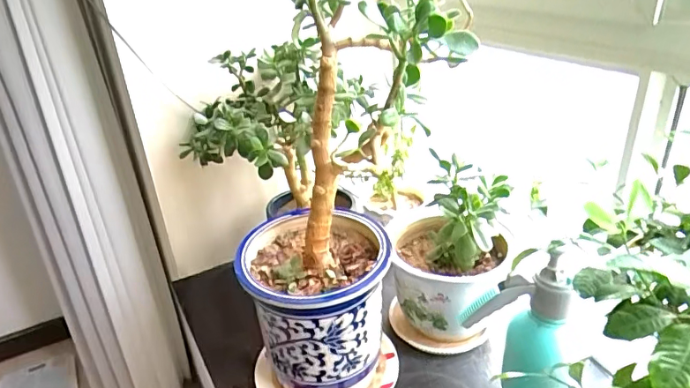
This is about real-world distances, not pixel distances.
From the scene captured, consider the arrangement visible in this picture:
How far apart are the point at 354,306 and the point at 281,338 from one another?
5.27 inches

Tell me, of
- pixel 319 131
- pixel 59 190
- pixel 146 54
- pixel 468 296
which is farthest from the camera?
pixel 59 190

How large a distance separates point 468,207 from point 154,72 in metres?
0.695

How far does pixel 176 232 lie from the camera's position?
135.2 cm

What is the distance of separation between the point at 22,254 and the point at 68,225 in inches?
21.71

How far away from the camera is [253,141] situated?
888mm

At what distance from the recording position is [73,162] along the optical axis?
1.274 metres

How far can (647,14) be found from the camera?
69.3 cm

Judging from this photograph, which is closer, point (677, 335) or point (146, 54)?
point (677, 335)

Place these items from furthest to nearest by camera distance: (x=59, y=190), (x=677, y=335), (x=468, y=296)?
(x=59, y=190) → (x=468, y=296) → (x=677, y=335)

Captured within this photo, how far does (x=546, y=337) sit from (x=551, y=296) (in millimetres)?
72

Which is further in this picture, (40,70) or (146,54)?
(40,70)

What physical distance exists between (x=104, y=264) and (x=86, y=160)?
343 mm

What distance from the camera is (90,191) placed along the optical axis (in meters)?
1.313

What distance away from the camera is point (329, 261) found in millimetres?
824

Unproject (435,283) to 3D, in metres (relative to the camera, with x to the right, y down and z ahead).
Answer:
(0.168, 0.166, 0.914)

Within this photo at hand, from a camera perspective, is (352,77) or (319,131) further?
(352,77)

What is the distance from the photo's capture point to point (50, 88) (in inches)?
45.27

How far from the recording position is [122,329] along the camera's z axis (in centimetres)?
154.2

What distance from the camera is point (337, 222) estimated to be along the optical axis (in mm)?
928

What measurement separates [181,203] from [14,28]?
530 millimetres

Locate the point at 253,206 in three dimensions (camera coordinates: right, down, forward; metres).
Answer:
(-0.241, 0.034, 1.301)

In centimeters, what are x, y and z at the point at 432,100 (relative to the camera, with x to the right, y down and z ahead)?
(17.8, -18.8, 99.6)
